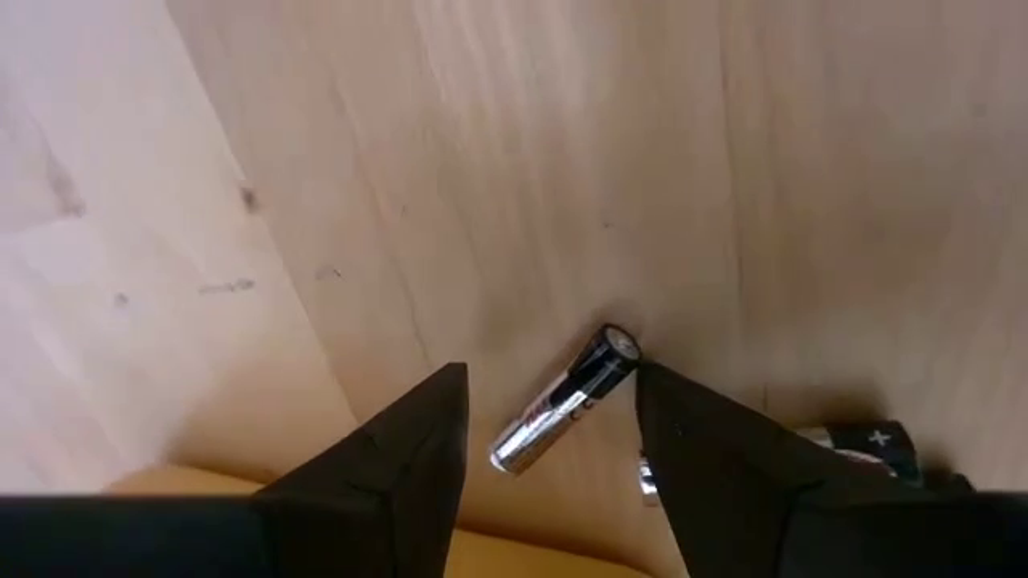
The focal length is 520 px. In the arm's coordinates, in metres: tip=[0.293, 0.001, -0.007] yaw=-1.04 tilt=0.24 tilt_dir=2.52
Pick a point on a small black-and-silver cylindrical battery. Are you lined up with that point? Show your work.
Small black-and-silver cylindrical battery: pixel (564, 402)
Going straight down, the gripper lands at: (566, 385)
Offset right in the picture ≈ 0.001 m
Offset up in the picture ≈ 0.001 m
Picture right, in the arm's axes = (cos(yaw), sin(yaw)) = (cos(-1.04), sin(-1.04)) = (0.506, -0.862)
Picture up, in the arm's axes = (-sin(yaw), cos(yaw)) = (0.862, 0.506)
Move = offset right × picture right + offset up × picture up = 0.001 × (0.506, -0.862) + 0.001 × (0.862, 0.506) = (0.001, 0.000) m
Target = tip + move = (0.293, 0.001) + (0.001, 0.000) = (0.294, 0.001) m
Length of the move = √(0.001² + 0.000²) = 0.001 m
Lined up (within 0.02 m)? 0.001 < 0.02, so yes
